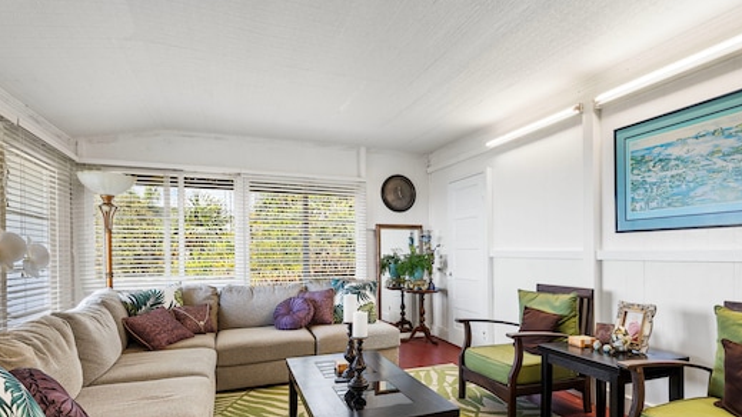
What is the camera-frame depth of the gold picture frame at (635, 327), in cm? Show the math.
Opposite edges: (641, 303), (633, 350)
Physical span across the line of sight ≈ 30.7 cm
Span in the image = √((641 - 633)² + (350 - 303)²) = 48 px
Focal length ≈ 450 px
Distance = focal length × physical span / span in the image = 450 × 30.7 / 48 = 287.8 cm
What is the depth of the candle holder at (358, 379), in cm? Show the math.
Opposite edges: (361, 338), (353, 410)
Physical span across the line of sight ≈ 37.9 cm
Span in the image = √((361 - 353)² + (410 - 338)²) = 72 px
Distance = focal length × physical span / span in the image = 450 × 37.9 / 72 = 236.9 cm
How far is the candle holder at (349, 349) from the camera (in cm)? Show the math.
Opposite edges: (352, 322), (343, 381)
Physical span across the line of sight ≈ 34.0 cm
Span in the image = √((352 - 343)² + (381 - 322)²) = 60 px
Distance = focal length × physical span / span in the image = 450 × 34.0 / 60 = 255.0 cm
